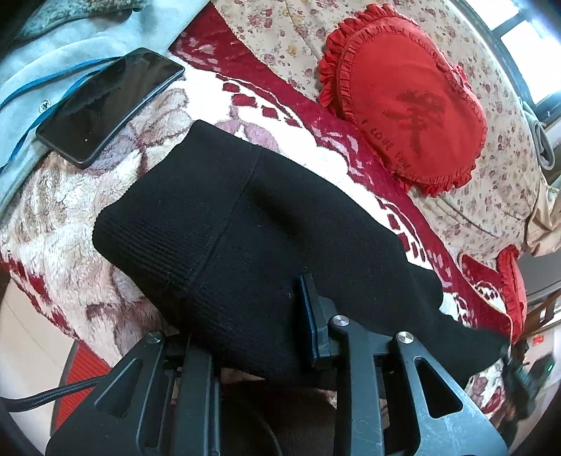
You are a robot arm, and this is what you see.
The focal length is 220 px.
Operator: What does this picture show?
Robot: It shows a black garment stretched over a patterned sofa, with a black gripper in front and a red cushion and a phone nearby.
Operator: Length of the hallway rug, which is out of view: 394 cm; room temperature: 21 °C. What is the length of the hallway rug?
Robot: The hallway rug is 394 cm long.
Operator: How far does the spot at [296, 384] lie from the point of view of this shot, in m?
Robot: 0.079m
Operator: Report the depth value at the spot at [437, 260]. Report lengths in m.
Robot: 0.307m
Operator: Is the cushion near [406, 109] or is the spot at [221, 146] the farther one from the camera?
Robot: the cushion near [406, 109]
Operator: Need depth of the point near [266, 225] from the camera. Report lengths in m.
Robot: 0.120m
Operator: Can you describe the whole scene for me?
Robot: A black piece of clothing lies across a sofa covered with a red and cream patterned fabric, with the black gripper reaching in from the bottom of the view. A round red cushion with a ruffled edge rests against the floral backrest, and a dark phone lies near some light blue fabric. A second gripper is partly visible at the right edge, near the far end of the black cloth.
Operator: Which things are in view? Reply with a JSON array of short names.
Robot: ["black garment", "dark phone", "round red cushion", "sofa", "red and cream patterned cover", "light blue fabric", "black gripper", "black cable"]
